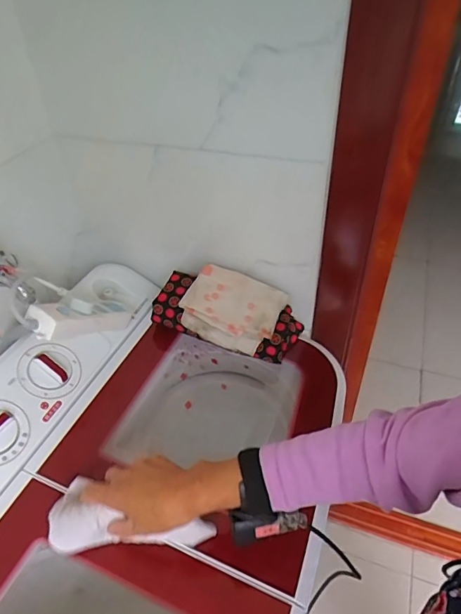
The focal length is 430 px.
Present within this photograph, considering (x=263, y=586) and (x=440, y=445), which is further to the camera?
(x=263, y=586)

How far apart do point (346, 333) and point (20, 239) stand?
0.575 m

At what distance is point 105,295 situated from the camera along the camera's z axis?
29.15 inches

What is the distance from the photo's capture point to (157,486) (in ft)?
1.421

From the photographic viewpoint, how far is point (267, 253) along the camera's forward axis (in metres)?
0.675

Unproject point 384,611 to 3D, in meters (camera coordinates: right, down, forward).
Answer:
(0.400, 0.793, 1.131)

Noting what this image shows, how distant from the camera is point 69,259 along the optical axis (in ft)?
2.515

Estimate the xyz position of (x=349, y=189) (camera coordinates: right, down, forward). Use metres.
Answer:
(0.282, -0.279, 1.030)

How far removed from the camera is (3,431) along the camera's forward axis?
21.74 inches

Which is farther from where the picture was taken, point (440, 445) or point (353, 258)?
point (353, 258)

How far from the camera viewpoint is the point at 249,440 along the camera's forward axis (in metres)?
0.785

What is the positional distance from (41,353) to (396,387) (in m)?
1.502

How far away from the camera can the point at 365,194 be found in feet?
3.446

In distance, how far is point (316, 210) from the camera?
605mm

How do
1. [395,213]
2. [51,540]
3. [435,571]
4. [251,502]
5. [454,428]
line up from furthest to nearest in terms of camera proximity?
[435,571]
[395,213]
[51,540]
[251,502]
[454,428]

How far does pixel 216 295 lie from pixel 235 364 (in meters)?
0.139

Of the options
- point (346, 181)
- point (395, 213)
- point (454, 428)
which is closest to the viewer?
point (454, 428)

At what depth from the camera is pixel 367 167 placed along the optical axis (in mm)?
938

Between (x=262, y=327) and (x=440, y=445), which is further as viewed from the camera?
(x=262, y=327)

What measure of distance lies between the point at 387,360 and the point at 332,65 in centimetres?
149.8

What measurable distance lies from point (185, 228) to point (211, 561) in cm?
46.2

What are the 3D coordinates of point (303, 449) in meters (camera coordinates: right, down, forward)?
(0.069, 0.134, 0.410)

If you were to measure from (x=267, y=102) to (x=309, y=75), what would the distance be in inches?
2.37
